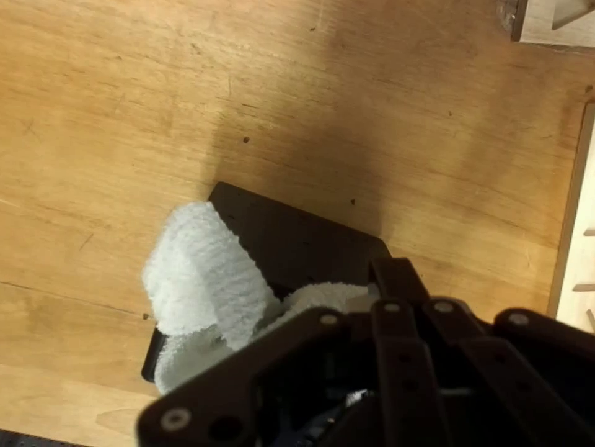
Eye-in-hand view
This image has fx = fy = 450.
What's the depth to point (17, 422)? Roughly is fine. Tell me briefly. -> The camera sees point (17, 422) at a depth of 41 centimetres.
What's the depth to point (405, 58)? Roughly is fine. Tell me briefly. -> The camera sees point (405, 58) at a depth of 32 centimetres.
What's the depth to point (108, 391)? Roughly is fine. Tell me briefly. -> The camera sees point (108, 391) at a depth of 40 centimetres.
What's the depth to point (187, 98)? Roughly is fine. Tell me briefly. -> The camera sees point (187, 98) at a depth of 32 centimetres.
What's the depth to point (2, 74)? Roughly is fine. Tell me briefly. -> The camera sees point (2, 74) at a depth of 32 centimetres.
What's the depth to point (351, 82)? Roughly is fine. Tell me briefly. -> The camera sees point (351, 82) at a depth of 32 centimetres.
